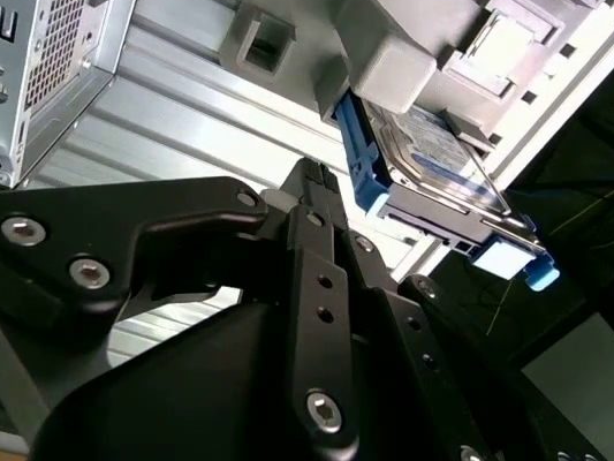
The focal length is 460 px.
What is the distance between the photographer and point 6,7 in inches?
5.70

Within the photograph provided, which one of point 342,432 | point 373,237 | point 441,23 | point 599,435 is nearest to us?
point 342,432

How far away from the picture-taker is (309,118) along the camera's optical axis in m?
0.359

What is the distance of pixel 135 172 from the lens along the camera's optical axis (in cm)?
37.9

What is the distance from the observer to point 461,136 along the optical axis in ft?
1.070

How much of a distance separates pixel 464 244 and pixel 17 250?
21.8 cm

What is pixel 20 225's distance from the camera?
0.071m

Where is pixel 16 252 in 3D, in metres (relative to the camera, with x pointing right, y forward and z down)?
(-0.044, 0.066, 0.003)

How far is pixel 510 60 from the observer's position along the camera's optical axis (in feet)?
1.055

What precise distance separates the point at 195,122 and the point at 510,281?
56.29 inches

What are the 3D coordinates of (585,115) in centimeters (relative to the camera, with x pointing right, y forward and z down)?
(74.6, 124.1, -30.8)

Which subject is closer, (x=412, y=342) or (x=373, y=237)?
(x=412, y=342)

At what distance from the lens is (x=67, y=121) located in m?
0.250

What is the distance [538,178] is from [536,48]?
1.136 metres

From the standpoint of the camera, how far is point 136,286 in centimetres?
9.4

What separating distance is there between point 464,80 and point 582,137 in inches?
45.37

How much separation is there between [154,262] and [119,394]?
0.040 metres

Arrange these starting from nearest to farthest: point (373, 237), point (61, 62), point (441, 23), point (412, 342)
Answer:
point (412, 342), point (61, 62), point (441, 23), point (373, 237)

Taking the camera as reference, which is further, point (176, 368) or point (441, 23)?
point (441, 23)

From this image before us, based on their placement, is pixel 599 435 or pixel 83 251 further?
pixel 599 435

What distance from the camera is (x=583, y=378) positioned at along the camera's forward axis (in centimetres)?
170.0

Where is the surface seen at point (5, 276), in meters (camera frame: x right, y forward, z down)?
(-0.045, 0.065, 0.007)

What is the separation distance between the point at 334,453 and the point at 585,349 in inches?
78.08
